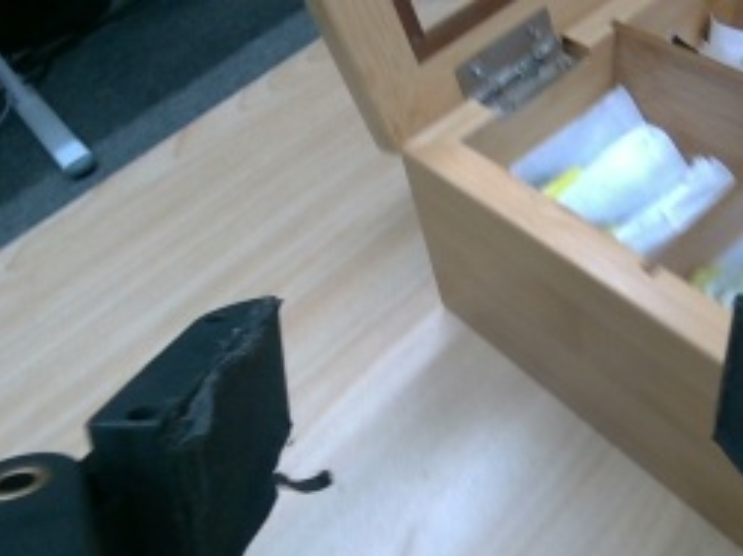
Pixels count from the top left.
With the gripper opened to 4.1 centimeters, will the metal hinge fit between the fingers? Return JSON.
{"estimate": true}
